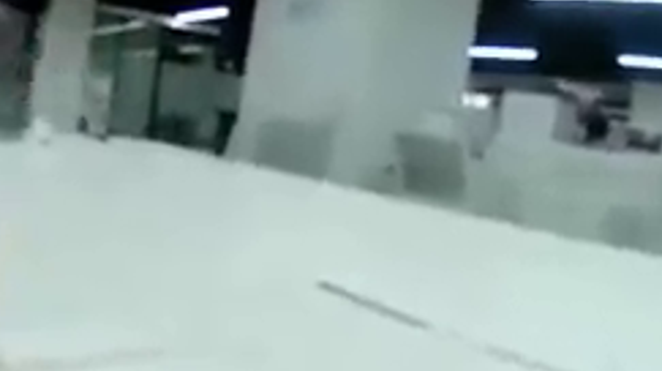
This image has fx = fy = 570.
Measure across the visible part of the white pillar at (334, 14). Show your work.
True size ~ 140.0 cm
Edges: (256, 1), (471, 37)
Size in the image = sqrt((471 - 256)**2 + (37 - 1)**2) = 218 px
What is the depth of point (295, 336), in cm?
32.9
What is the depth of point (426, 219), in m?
0.84
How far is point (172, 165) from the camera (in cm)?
106.5
